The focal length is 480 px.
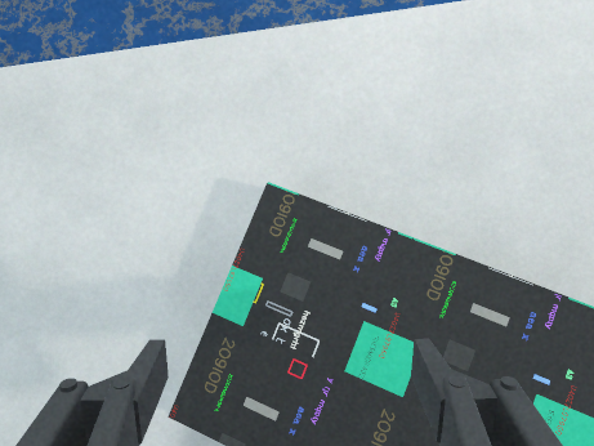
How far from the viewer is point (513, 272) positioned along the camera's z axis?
23.2 cm

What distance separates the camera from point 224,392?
218mm

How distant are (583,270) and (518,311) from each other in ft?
0.156

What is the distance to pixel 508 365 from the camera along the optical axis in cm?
20.5

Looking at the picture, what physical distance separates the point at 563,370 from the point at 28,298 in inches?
10.39

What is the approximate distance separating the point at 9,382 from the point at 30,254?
0.068 meters

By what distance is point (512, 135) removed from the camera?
241 millimetres

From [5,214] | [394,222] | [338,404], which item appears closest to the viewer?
[338,404]

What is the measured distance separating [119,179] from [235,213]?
2.70 inches

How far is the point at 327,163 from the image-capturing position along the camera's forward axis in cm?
25.1

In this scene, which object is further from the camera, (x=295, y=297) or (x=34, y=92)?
(x=34, y=92)

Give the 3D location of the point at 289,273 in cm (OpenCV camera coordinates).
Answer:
(-0.4, 2.3, 22.2)

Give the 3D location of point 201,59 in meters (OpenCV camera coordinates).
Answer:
(-0.054, -0.092, 0.268)

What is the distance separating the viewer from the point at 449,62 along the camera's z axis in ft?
0.823

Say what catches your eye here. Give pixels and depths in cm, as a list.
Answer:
- book (352, 328): 21.5 cm

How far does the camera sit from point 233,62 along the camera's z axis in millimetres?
265

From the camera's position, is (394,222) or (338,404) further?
(394,222)

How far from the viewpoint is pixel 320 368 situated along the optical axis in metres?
0.214
